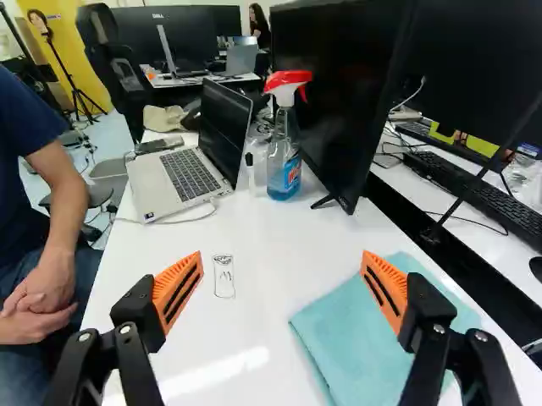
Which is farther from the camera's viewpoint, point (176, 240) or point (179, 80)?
point (179, 80)

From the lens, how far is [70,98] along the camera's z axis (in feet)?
9.478

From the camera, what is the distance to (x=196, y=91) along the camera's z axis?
1.478m

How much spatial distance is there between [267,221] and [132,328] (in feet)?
1.185

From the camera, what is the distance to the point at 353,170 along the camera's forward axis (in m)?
0.370

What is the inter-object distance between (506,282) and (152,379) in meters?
0.535

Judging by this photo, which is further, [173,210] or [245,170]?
[245,170]

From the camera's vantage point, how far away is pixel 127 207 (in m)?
0.489

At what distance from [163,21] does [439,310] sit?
68.20 inches

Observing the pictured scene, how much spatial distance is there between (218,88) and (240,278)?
50.1 cm

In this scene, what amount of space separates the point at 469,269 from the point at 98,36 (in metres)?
1.591

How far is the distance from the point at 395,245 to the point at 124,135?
3353mm

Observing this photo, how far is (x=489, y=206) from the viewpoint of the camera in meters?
0.451

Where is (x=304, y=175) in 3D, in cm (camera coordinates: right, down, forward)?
(7.6, -10.4, 59.7)

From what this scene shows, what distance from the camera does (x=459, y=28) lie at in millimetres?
408

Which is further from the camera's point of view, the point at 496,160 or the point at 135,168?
the point at 135,168

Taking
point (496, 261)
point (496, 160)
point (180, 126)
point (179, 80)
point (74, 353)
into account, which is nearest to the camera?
point (74, 353)

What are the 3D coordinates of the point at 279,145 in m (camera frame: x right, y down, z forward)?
(0.003, -0.140, 0.437)

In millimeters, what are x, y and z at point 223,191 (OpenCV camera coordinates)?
(-141, -49, 521)

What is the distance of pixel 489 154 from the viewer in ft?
1.636

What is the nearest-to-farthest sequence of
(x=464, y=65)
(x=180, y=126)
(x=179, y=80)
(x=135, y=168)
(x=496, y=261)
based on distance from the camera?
(x=496, y=261) < (x=464, y=65) < (x=135, y=168) < (x=180, y=126) < (x=179, y=80)

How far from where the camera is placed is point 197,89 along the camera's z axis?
4.872 ft

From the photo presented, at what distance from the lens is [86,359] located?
0.090m
